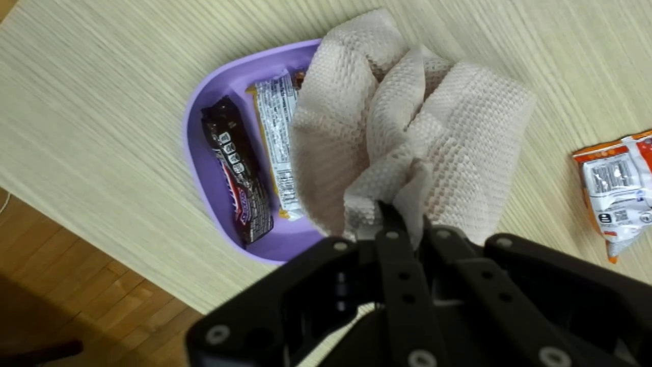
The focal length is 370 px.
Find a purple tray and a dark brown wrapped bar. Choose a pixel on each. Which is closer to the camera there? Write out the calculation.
Purple tray: at (288, 241), depth ≈ 34.8 cm
Dark brown wrapped bar: at (239, 173), depth ≈ 28.6 cm
Depths: 28.6 < 34.8
Answer: dark brown wrapped bar
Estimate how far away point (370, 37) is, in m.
0.25
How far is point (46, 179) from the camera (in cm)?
30.9
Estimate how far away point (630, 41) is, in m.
0.31
